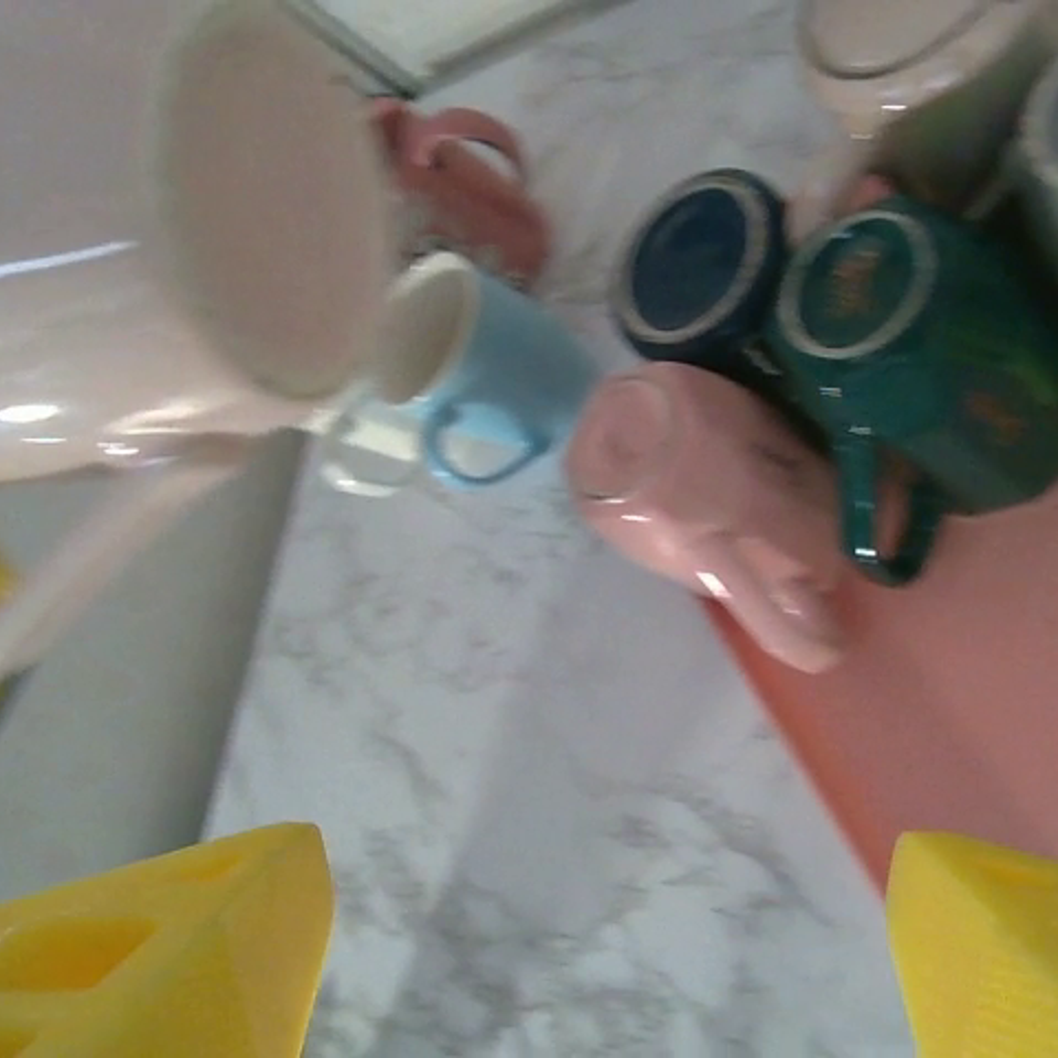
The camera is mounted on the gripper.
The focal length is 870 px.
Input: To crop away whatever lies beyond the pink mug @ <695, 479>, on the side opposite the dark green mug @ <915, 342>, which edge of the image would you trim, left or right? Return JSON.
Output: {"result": "left"}
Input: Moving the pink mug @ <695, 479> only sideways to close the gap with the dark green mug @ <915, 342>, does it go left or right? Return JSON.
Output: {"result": "right"}
